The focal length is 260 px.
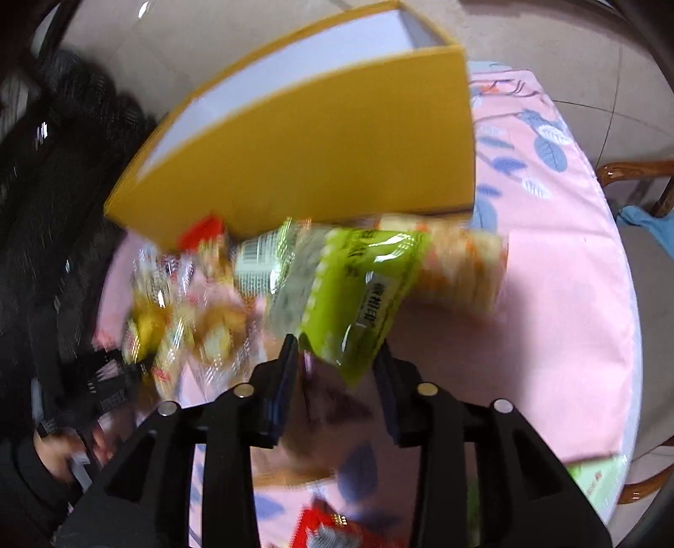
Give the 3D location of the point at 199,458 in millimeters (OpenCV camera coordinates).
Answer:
(-116, 157, 160)

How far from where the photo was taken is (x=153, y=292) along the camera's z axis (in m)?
0.242

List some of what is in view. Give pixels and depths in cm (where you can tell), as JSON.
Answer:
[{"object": "wooden chair", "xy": [632, 173]}, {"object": "green snack packet", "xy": [358, 291], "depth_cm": 11.2}, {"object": "open yellow box", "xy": [320, 160], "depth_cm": 12.5}]

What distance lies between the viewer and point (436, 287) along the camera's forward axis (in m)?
0.126

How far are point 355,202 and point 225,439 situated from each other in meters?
0.141

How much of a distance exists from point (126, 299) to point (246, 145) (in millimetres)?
373

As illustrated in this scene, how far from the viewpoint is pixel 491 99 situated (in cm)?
19.3

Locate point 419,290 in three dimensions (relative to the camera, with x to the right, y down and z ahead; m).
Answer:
(0.045, 0.007, 0.133)

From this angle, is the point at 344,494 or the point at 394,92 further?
the point at 344,494

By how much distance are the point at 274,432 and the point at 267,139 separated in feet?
0.409

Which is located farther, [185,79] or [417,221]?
[185,79]

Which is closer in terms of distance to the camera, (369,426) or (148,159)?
(369,426)

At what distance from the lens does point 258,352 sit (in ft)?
0.555

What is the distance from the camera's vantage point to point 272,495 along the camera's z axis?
130 millimetres

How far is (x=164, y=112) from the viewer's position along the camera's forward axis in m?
0.378

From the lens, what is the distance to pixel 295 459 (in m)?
0.124

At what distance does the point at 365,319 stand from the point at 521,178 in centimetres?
16.4

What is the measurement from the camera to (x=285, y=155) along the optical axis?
0.122 meters
